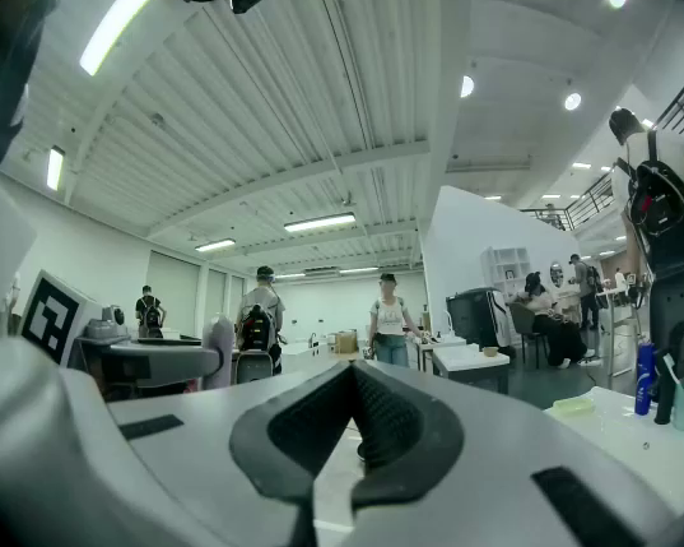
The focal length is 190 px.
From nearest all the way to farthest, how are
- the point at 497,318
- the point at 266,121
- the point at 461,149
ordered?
the point at 266,121, the point at 497,318, the point at 461,149

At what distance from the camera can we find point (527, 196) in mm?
4937

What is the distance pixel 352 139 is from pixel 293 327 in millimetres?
5104

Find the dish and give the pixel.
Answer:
(575, 407)

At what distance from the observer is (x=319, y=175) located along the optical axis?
1905mm

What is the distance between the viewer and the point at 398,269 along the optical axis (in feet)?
17.222

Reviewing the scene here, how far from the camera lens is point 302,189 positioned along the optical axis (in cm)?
239.0

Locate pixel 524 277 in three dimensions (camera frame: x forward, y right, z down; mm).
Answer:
(2625, 3274, 111)

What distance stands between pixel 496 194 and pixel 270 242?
804.7 centimetres

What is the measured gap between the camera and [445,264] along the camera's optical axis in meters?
2.996

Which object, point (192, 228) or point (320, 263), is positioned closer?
point (192, 228)

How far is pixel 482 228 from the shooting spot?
3.084 m

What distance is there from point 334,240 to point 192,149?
262.0 centimetres

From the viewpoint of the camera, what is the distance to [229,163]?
1.831m

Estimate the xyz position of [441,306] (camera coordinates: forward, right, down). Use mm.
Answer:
(2581, 1444, 499)

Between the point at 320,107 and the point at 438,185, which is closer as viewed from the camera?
the point at 320,107

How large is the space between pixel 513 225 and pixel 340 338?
5079 millimetres

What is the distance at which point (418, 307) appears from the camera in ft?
16.527
